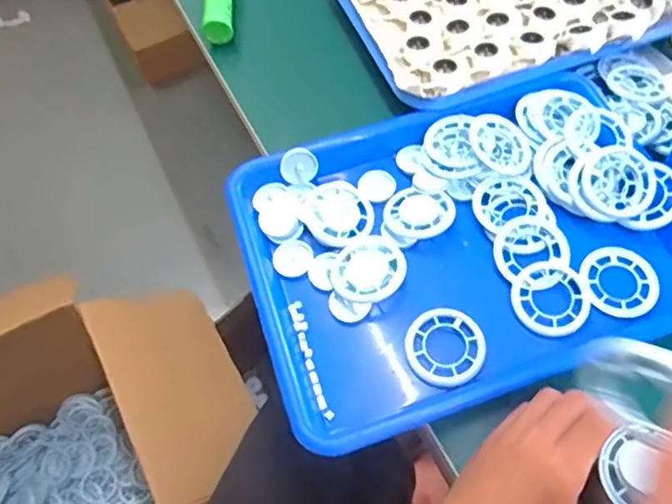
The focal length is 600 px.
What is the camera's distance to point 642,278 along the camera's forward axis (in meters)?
0.448

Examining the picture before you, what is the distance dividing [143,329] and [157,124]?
43.24 inches

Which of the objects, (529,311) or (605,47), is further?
(605,47)

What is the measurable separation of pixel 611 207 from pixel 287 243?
0.853 feet

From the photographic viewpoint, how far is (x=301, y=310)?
18.13 inches

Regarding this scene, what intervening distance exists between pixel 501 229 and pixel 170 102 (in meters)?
1.506

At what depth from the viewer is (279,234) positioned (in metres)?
0.491

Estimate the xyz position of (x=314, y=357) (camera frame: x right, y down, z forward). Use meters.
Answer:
(-0.015, 0.077, 0.441)

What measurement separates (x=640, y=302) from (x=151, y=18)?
1.537 m

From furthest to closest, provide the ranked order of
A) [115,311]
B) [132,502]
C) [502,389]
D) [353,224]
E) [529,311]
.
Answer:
1. [132,502]
2. [115,311]
3. [353,224]
4. [529,311]
5. [502,389]

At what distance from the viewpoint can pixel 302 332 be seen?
0.454 m

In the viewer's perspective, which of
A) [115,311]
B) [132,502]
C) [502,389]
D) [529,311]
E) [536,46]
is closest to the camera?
[502,389]

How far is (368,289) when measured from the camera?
44.4cm

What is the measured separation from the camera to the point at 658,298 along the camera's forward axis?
1.434 ft

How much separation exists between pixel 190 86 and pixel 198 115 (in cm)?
8.5

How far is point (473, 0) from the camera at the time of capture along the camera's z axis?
0.585 m

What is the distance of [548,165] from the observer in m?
0.480

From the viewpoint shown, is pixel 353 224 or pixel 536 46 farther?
pixel 536 46

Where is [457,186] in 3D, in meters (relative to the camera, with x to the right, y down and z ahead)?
(0.101, -0.054, 0.495)

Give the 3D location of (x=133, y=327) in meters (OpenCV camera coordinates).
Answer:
(-0.284, 0.106, 0.867)

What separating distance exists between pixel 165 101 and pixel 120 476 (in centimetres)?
113.1

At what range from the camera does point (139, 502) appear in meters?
0.997

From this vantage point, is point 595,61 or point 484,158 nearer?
point 484,158
